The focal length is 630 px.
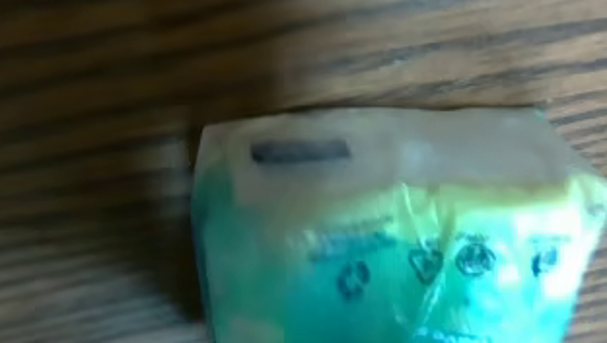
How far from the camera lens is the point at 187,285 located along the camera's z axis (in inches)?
4.05

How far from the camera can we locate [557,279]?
0.086 meters

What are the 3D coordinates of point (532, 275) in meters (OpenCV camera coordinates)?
(0.030, 0.014, 0.084)

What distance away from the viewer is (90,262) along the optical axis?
98 mm

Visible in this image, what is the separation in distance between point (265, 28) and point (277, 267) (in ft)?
0.104

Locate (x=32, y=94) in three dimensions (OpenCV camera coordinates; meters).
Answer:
(-0.037, -0.010, 0.085)

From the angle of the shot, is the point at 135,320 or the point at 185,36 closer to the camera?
the point at 185,36

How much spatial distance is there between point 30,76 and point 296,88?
36 millimetres

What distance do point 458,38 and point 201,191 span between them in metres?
0.042

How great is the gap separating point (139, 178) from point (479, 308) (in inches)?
2.02

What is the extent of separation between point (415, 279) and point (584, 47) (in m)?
0.043

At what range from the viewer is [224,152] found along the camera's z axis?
0.087 m

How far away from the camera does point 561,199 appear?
8.3 centimetres

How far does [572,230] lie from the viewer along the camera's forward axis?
8.4 cm

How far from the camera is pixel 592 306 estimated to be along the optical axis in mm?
119

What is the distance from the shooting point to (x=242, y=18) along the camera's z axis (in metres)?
0.084

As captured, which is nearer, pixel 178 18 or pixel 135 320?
pixel 178 18

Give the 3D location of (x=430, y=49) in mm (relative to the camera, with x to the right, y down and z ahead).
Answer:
(18, -17, 90)

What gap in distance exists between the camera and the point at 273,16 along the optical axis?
85 mm

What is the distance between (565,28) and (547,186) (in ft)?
0.080
